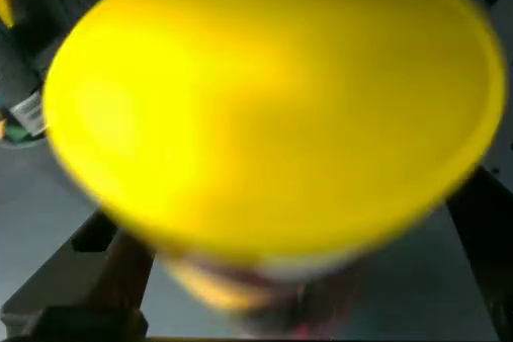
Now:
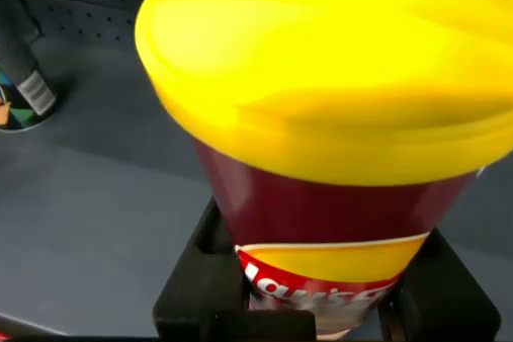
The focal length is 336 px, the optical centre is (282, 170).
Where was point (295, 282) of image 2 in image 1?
out of view
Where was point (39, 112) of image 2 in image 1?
[35, 133]
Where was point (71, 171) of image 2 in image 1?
[37, 203]
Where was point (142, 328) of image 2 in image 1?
out of view
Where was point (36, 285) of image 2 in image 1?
out of view
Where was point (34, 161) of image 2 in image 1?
[12, 183]
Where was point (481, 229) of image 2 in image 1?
out of view
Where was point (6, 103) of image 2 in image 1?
out of view
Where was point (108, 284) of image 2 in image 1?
out of view
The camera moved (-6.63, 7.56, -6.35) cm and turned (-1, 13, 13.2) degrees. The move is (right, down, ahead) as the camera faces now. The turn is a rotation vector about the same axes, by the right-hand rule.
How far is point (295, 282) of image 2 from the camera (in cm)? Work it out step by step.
Match in image 1: out of view, so can't triangulate
Estimated depth ≈ 7.0 cm
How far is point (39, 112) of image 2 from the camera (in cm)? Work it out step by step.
Match in image 1: (35, 133)
Lens distortion: small
Corrected for the turn = (35, 133) rotated by (1, -13, -13.2) degrees = (-112, 199)
Shift in x = -112 − 39 = -151 px
Pixels from centre = -112 − 282 = -394 px
Depth = (focal length × move right − pixels from centre × move ahead) ÷ shift = (336 × (-6.63) − (-394) × (-6.35)) ÷ (-151) = (-2227.68 − 2501.9) ÷ (-151) = -4729.58 ÷ (-151) = 31.3 cm
